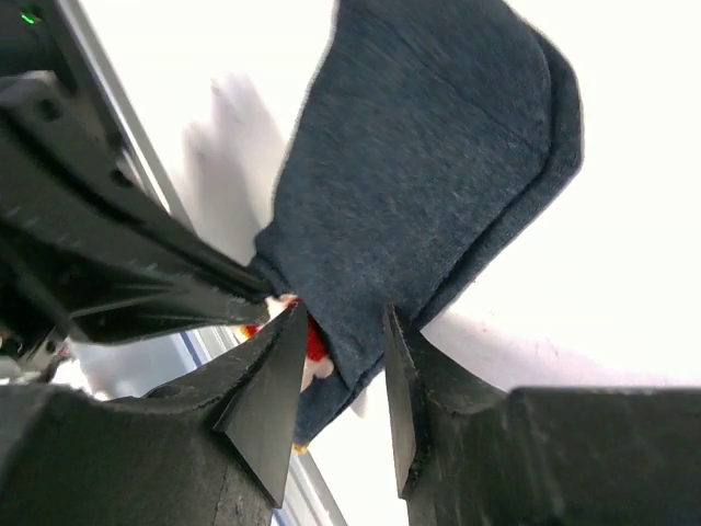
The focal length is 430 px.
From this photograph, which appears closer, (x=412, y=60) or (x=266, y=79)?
(x=412, y=60)

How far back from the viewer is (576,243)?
11.1cm

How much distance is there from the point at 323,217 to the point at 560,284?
0.090 metres

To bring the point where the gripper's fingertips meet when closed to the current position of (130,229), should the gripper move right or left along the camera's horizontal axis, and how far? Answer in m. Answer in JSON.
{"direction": "left", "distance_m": 0.081}

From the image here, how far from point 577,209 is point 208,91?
0.562 feet

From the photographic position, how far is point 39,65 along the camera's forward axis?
280 mm

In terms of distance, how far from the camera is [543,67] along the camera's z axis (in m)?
0.101

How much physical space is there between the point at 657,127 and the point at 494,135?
37mm

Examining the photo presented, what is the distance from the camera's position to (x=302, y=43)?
0.499ft

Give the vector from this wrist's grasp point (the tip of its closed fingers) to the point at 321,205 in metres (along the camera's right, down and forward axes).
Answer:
(-0.010, -0.040, 0.019)

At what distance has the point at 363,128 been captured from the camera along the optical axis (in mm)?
146

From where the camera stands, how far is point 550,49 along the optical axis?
0.100 meters

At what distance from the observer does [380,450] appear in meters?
0.201

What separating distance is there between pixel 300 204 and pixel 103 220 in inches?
2.86

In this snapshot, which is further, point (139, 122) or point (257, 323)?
point (139, 122)

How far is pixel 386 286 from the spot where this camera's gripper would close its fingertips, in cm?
2.0

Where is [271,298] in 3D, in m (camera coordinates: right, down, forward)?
(-0.038, 0.016, 0.187)

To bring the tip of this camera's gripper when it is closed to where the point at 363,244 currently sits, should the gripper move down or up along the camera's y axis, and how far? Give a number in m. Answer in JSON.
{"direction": "up", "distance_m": 0.024}

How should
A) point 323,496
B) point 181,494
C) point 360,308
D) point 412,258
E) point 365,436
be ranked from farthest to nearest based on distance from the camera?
point 323,496
point 365,436
point 360,308
point 412,258
point 181,494

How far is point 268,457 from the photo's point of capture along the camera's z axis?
93 millimetres

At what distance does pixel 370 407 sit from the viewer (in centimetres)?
19.5

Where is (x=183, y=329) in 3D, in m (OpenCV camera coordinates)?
(-0.076, 0.030, 0.186)

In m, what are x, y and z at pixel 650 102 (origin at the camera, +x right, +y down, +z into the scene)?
(0.062, -0.034, 0.091)

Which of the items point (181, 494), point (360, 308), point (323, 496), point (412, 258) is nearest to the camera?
point (181, 494)

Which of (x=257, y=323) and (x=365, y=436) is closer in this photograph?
(x=257, y=323)

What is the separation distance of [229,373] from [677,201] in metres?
0.103

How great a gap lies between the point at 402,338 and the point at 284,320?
3.7 cm
